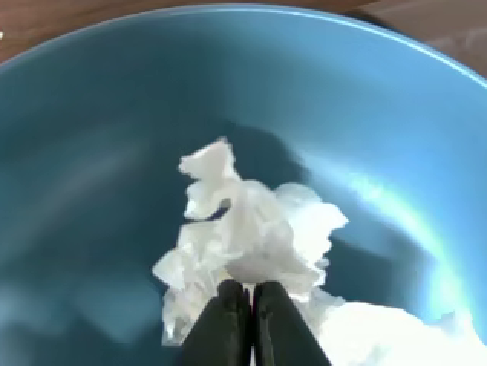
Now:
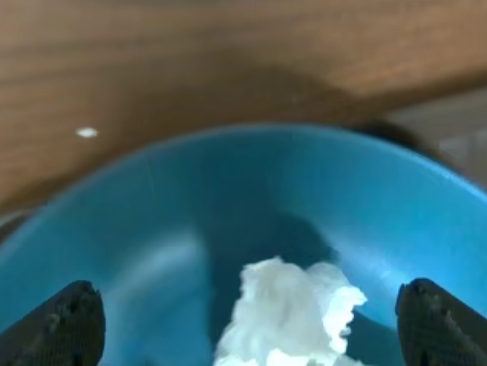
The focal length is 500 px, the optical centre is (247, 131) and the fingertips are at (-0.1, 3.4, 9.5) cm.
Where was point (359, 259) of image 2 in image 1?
[335, 176]
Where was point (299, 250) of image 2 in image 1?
[259, 170]
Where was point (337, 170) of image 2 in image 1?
[304, 65]
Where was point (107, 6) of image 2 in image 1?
out of view
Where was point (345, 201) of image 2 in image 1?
[314, 107]
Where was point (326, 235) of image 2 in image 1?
[294, 149]
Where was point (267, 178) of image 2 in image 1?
[218, 80]
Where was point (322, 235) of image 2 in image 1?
[288, 150]
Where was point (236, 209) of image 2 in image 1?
[178, 120]
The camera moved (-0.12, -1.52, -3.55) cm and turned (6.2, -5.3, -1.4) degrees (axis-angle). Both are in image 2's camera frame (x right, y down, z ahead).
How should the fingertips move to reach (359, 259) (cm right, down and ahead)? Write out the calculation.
Same point in image 1: (335, 176)
Lens distortion: small
With the camera's turn undone = (335, 176) rotated by (-6.2, 5.3, 1.4) degrees = (384, 236)
Parallax in x = 384 − 359 = 25 px
Pixels from centre = 384 − 247 = 137 px
Depth = (focal length × move right − pixels from centre × move ahead) ÷ parallax = (500 × (-0.12) − 137 × (-3.55)) ÷ 25 = (-60 − (-486.35)) ÷ 25 = 426.35 ÷ 25 = 17.1 cm
Right of the camera = (x − centre x) × depth ÷ focal length = (359 − 247) × 17.1 ÷ 500 = 3.8 cm
Down from the camera = (y − centre y) × depth ÷ focal length = (259 − 131) × 17.1 ÷ 500 = 4.4 cm
Offset = (right, down, depth) − fingertips = (3.8, 4.4, 17.1) − (-0.1, 3.4, 9.5) = (3.9, 1.0, 7.6) cm
Between the fingers? no
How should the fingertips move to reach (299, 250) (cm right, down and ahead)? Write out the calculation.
Same point in image 1: (259, 170)
Lens distortion: small
With the camera's turn undone = (259, 170) rotated by (-6.2, 5.3, 1.4) degrees = (304, 226)
Parallax in y = 226 − 250 = -24 px
Pixels from centre = 226 − 131 = 95 px
Depth = (focal length × move down − pixels from centre × move ahead) ÷ parallax = (500 × (-1.52) − 95 × (-3.55)) ÷ (-24) = (-760 − (-337.25)) ÷ (-24) = -422.75 ÷ (-24) = 17.6 cm
Right of the camera = (x − centre x) × depth ÷ focal length = (299 − 247) × 17.6 ÷ 500 = 1.8 cm
Down from the camera = (y − centre y) × depth ÷ focal length = (250 − 131) × 17.6 ÷ 500 = 4.2 cm
Offset = (right, down, depth) − fingertips = (1.8, 4.2, 17.6) − (-0.1, 3.4, 9.5) = (1.9, 0.8, 8.1) cm
Between the fingers? no
